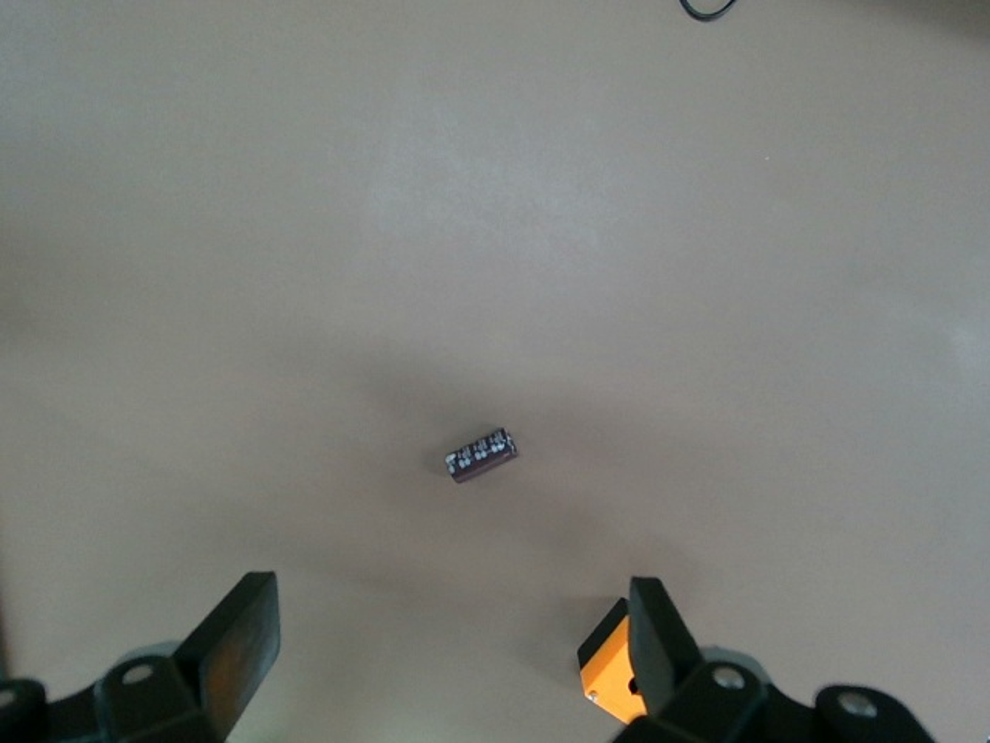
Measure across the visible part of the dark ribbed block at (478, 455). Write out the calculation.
True size ≈ 6.6 cm
Opposite edges: (448, 471), (513, 439)
Size in pixels = √((513 - 448)² + (471 - 439)²) = 72 px
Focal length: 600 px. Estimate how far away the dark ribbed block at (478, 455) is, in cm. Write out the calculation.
Distance from the camera = focal length × true size / size in pixels = 600 × 6.6 / 72 = 55.0 cm
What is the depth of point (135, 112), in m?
0.524
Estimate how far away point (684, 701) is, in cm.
10.0
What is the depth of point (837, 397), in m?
0.555
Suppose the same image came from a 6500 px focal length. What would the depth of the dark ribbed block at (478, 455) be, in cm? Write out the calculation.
Distance from the camera = focal length × true size / size in pixels = 6500 × 6.6 / 72 = 595.8 cm
